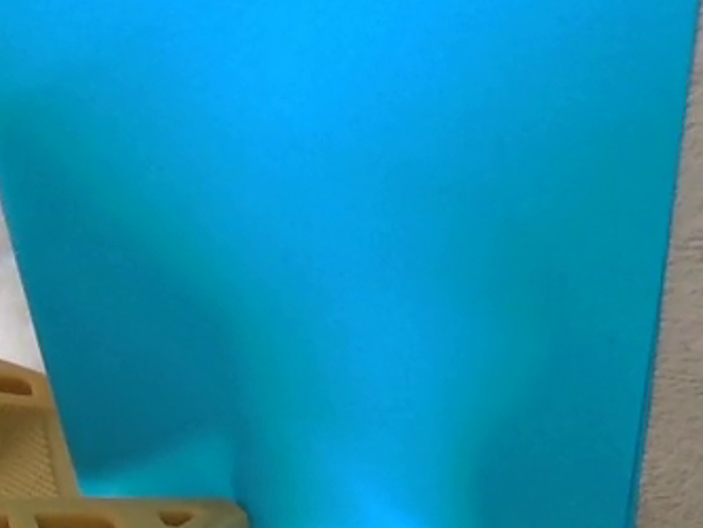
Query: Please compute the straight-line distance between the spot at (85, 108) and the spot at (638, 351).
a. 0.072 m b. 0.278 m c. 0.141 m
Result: a
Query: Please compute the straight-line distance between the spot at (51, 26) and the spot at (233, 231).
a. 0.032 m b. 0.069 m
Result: a
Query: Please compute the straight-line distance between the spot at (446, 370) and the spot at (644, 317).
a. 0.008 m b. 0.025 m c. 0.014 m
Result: b
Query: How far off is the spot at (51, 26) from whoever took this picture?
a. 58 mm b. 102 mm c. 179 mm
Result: b
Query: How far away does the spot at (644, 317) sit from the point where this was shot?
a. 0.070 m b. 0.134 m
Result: a
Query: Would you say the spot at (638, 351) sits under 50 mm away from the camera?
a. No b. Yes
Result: a
